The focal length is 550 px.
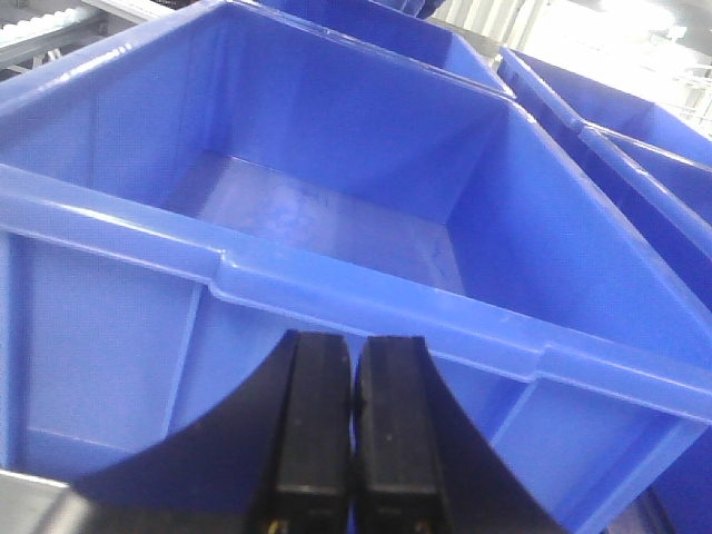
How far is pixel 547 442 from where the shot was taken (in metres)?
0.238

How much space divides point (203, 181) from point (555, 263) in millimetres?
356

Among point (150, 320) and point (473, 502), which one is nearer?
point (473, 502)

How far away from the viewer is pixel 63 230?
0.186 metres

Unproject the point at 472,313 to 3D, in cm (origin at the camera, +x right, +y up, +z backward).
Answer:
(4.8, -2.6, -20.7)

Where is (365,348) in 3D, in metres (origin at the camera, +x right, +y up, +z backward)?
(0.004, -0.021, -0.107)

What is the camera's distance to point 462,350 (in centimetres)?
20.0

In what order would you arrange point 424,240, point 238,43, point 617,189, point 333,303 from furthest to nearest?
point 424,240 → point 238,43 → point 617,189 → point 333,303

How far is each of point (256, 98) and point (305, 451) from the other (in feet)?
1.892

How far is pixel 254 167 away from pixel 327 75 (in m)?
0.135

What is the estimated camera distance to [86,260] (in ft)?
0.656

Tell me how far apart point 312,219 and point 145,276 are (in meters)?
0.386

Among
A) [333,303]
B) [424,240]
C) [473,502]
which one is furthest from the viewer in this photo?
[424,240]

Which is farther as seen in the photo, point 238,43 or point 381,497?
point 238,43

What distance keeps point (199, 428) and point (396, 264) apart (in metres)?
0.490

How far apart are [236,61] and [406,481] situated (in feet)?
1.900

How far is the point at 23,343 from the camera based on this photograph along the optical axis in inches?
8.73

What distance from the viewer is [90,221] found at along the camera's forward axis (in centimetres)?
18.5

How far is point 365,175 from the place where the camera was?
2.154 feet

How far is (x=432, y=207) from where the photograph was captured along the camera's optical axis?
674 mm

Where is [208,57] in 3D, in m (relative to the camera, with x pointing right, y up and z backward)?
(-0.133, 0.183, -0.546)

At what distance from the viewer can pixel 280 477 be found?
0.074 meters

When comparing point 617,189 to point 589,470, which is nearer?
point 589,470
